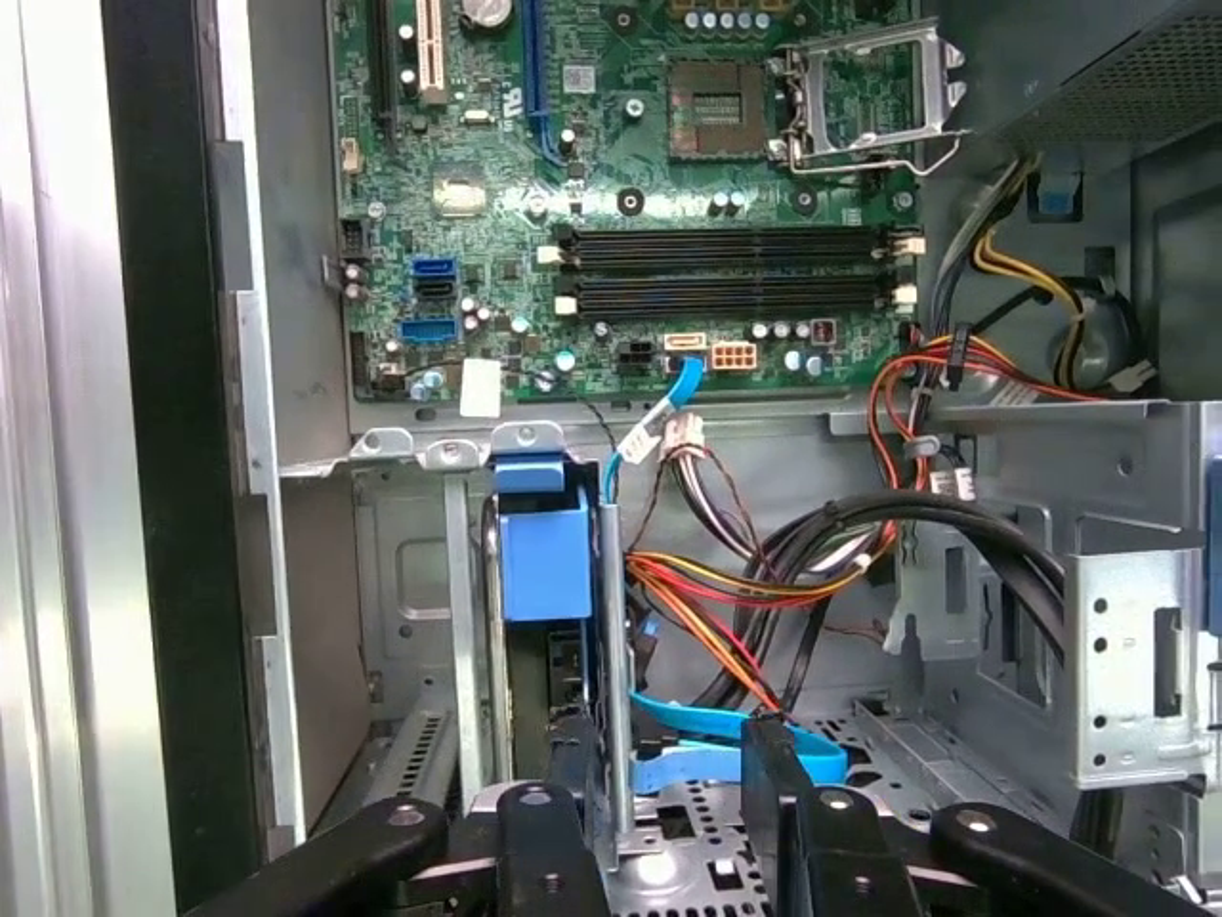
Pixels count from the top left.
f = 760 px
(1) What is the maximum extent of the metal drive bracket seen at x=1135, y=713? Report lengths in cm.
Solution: 6.1
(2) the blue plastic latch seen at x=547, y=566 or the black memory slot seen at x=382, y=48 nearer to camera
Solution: blue plastic latch
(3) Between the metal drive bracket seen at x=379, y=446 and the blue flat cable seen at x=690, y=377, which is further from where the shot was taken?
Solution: blue flat cable
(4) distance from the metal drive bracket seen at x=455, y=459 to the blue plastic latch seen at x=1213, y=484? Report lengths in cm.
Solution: 19.2
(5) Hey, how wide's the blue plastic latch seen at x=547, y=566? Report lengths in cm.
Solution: 2.1
